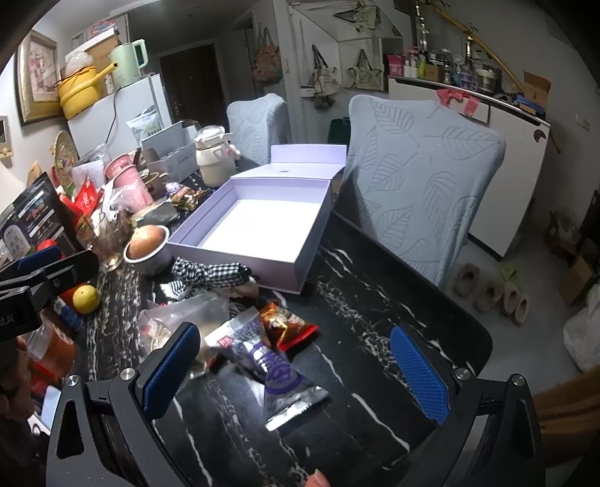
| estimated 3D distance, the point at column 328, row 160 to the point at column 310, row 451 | 0.630 metres. |
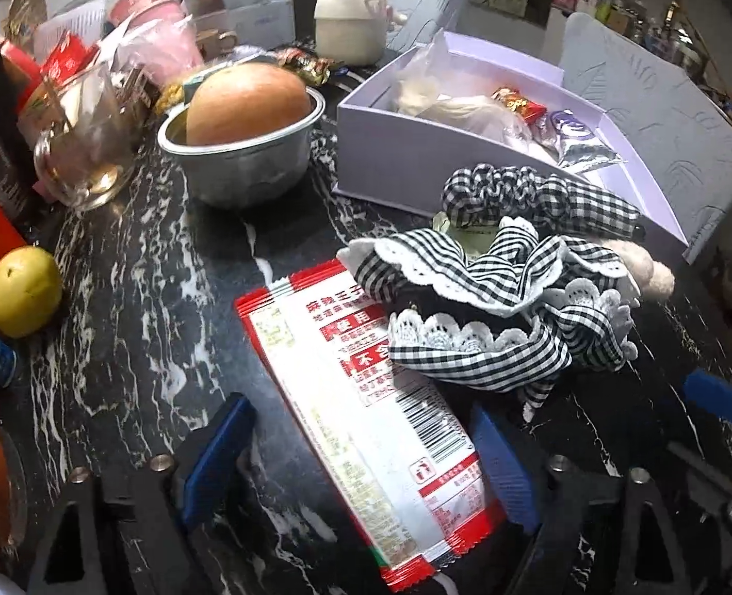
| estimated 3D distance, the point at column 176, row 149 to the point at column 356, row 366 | 0.135 metres. |
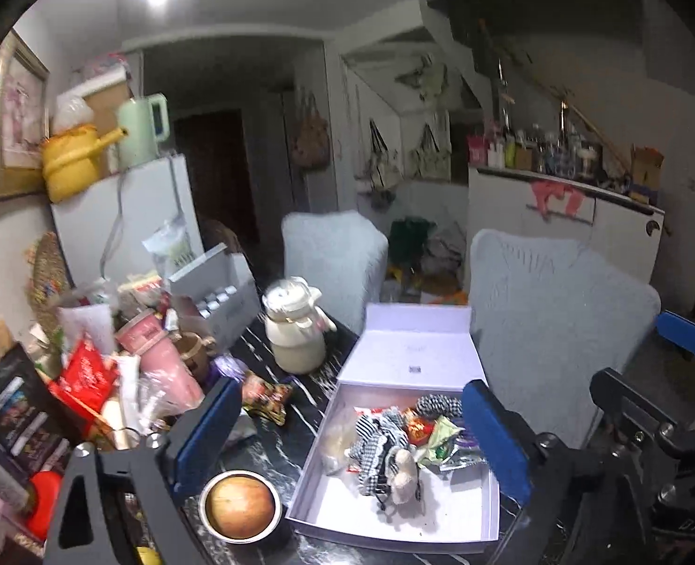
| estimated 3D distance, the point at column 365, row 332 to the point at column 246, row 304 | 0.294 metres. |
